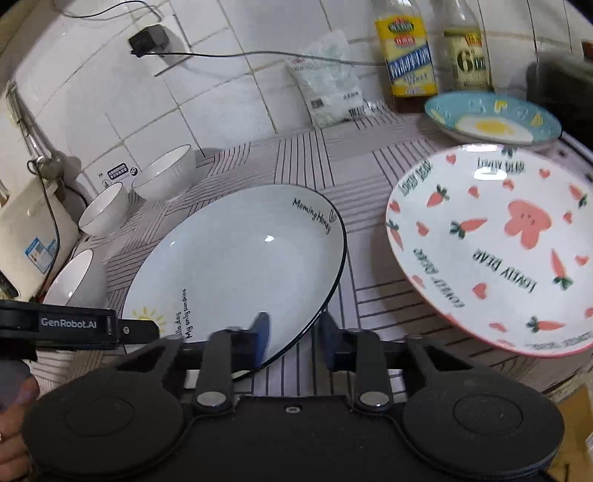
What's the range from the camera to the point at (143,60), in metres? 0.343 metres
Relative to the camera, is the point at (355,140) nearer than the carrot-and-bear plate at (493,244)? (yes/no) no
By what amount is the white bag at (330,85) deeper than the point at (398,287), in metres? 0.184 metres
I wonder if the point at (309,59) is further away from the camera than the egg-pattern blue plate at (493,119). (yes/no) yes
